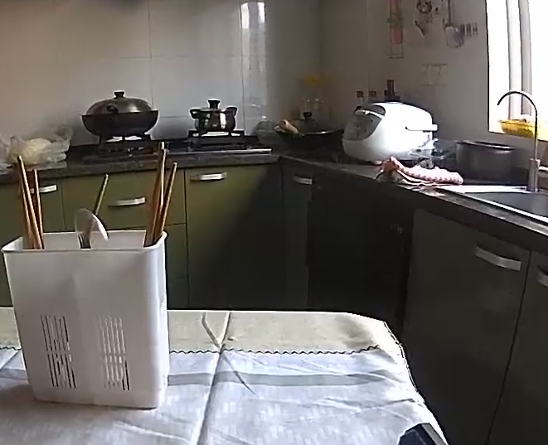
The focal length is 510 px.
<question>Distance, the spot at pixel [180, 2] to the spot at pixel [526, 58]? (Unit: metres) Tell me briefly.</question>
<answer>Roughly 1.57 m in a straight line.</answer>
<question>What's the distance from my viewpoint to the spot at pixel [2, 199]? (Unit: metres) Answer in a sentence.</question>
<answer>I'd say 1.68 m.</answer>
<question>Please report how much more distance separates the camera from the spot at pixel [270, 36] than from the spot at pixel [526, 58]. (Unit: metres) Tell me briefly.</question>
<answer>Roughly 0.87 m farther from the camera.</answer>
